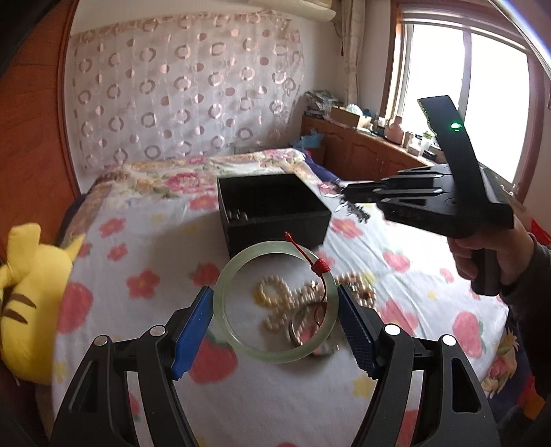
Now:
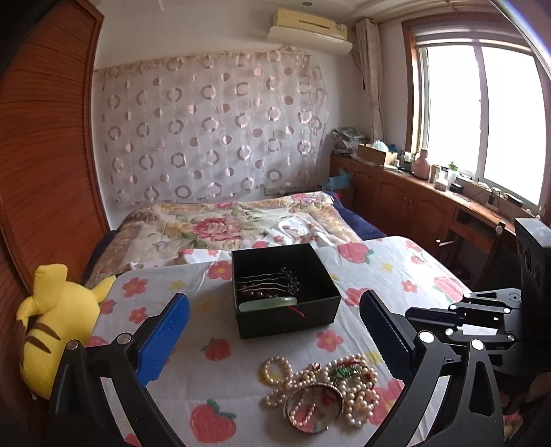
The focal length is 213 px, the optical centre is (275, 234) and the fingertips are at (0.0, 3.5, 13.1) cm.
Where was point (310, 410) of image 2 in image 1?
[315, 331]
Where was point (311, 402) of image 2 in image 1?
[314, 323]
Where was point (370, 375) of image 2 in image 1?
[368, 293]
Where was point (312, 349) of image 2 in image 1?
[306, 270]
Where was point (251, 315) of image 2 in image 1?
[243, 230]
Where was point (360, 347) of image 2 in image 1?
[352, 268]
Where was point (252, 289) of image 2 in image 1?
[237, 214]
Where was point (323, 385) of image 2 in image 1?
[324, 303]
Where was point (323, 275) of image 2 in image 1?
[311, 198]
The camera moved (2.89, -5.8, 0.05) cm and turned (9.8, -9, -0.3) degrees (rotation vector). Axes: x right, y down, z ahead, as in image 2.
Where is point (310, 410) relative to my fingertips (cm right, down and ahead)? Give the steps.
In image 1: (315, 331)
Lens distortion: too large to triangulate
Depth: about 15.8 cm
Right of the camera: about 3.6 cm
Down from the camera: about 18.0 cm
Offset = (right, down, depth) - fingertips = (3.6, 18.0, 15.8) - (0.0, 3.5, 13.1) = (3.6, 14.5, 2.7) cm
Between the fingers? no
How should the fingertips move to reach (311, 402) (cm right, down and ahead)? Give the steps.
In image 1: (314, 323)
Lens distortion: too large to triangulate
Depth: about 16.8 cm
Right of the camera: about 3.8 cm
Down from the camera: about 17.7 cm
Offset = (right, down, depth) - fingertips = (3.8, 17.7, 16.8) - (0.0, 3.5, 13.1) = (3.8, 14.2, 3.7) cm
Between the fingers? no
